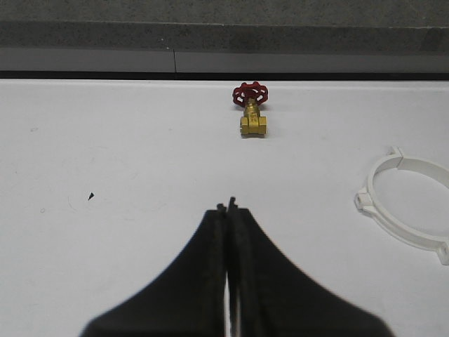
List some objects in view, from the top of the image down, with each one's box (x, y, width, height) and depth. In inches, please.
brass valve with red handle: [233, 81, 35, 55]; 19.5 in
white plastic ring: [355, 147, 94, 118]; 15.4 in

